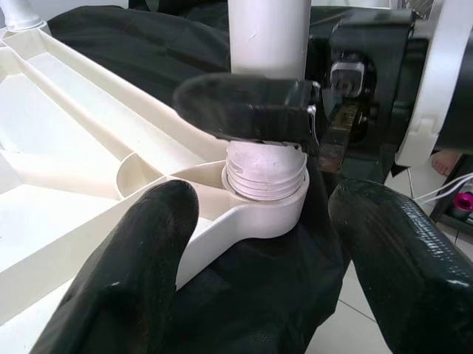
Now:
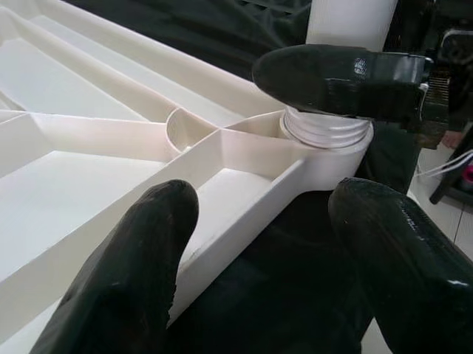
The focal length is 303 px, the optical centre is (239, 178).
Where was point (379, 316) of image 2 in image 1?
on the gripper
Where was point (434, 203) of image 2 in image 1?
hidden
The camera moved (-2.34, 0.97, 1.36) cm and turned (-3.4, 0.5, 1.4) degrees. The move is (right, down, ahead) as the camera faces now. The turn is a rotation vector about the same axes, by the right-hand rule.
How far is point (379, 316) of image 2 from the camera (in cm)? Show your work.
In image 1: it moves with the camera, so can't triangulate
Depth by eye ≈ 7.0 cm
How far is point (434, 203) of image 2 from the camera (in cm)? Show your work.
In image 1: hidden, so can't triangulate
Depth by eye ≈ 84.3 cm
